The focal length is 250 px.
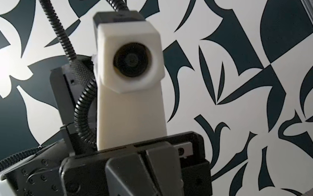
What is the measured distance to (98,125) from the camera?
0.161 metres

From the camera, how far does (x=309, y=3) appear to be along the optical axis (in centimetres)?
56.8

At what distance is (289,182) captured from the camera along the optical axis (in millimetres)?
629

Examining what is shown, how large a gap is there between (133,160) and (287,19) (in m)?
0.593

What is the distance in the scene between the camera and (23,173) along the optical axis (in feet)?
0.857

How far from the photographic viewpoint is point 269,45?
1.968 ft

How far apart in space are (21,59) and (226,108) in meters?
0.509

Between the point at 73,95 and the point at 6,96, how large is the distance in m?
0.506

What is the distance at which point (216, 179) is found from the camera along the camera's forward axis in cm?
64.3

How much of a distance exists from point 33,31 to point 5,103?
182 mm

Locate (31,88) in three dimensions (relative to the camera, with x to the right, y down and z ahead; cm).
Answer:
(-30.0, -1.6, 64.4)

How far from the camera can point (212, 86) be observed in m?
0.619

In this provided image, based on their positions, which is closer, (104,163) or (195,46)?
(104,163)

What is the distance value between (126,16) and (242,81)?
1.702 feet

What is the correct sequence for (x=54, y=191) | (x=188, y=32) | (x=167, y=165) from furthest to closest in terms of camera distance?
(x=188, y=32), (x=54, y=191), (x=167, y=165)

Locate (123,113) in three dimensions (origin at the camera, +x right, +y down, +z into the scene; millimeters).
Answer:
(-21, 10, 161)

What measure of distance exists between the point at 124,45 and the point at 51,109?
22.13 inches

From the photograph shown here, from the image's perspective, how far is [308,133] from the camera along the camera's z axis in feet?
2.010

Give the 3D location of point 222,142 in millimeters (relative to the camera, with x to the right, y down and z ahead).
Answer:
(176, 113, 632)

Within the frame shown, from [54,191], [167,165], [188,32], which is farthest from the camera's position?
[188,32]

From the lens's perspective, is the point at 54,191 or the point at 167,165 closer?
the point at 167,165

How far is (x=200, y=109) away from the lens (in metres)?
0.627

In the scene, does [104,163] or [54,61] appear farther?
[54,61]
